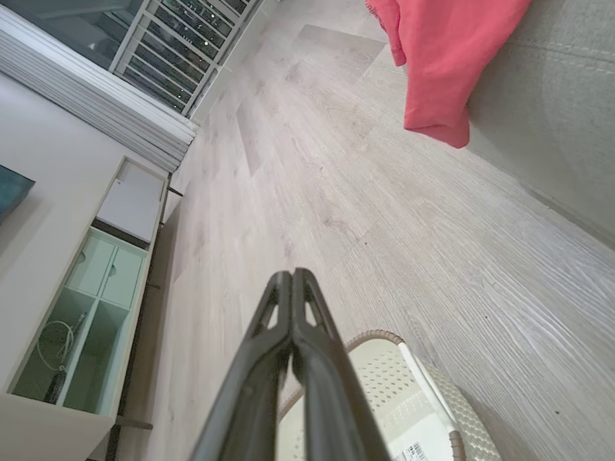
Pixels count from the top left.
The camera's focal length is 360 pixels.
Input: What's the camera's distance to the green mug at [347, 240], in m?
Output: I can't see the green mug here.
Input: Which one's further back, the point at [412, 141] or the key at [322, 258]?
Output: I don't see any key in this image.
Input: Locate the cabinet with one point.
Output: [77, 325]
